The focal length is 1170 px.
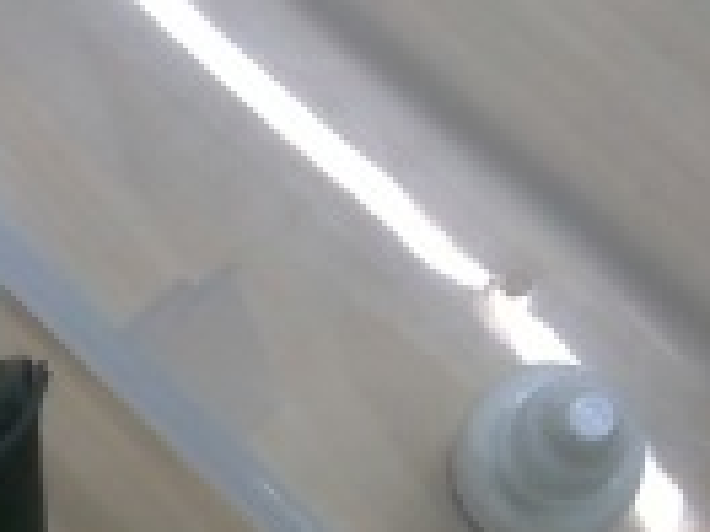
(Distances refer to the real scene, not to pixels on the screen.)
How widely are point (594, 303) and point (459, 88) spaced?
57 mm

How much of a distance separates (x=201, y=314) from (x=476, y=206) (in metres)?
0.06

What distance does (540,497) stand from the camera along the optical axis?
17.9 cm

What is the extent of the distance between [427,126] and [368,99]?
1.5 cm

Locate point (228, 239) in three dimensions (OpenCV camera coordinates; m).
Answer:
(-0.028, -0.006, 0.257)

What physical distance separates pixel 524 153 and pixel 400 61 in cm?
3.5

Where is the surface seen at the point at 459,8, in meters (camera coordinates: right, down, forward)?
(0.024, -0.058, 0.273)

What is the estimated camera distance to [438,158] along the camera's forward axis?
0.861ft

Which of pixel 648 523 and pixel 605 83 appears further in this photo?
pixel 605 83

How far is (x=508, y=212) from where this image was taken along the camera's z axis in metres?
0.26

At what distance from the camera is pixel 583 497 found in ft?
0.59

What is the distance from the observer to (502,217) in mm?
258

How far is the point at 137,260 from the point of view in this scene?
0.26 metres

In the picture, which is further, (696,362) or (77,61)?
(77,61)

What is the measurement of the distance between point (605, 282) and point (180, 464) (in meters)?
0.10

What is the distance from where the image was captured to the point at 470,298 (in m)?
0.25

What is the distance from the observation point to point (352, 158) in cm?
26.2

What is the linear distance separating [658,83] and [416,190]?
60mm

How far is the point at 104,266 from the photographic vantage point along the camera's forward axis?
255mm

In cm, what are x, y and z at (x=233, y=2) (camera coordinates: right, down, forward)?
(-2.8, -6.0, 27.4)
